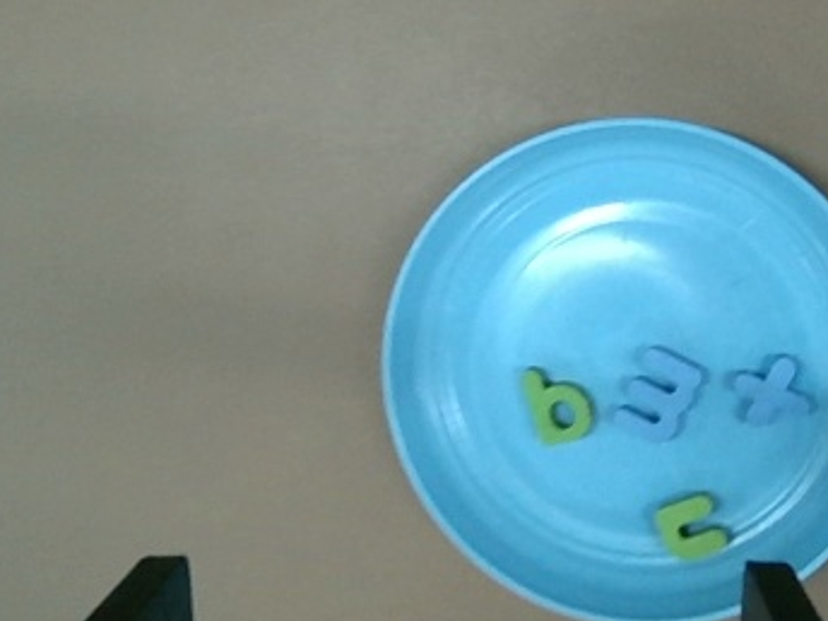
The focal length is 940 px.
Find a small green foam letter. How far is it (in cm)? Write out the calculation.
Position in the image: (557, 405)
Edges: (530, 412), (584, 393)
Size in pixels = √((584 − 530)² + (412 − 393)²) = 57 px
Physical size ≈ 2.4 cm
Depth = focal length × physical size ÷ size in pixels = 940 × 2.4 ÷ 57 = 39.6 cm
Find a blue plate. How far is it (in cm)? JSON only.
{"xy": [643, 357], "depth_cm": 37.1}
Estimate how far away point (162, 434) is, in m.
0.439
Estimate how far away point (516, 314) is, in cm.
38.7
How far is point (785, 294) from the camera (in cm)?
35.9
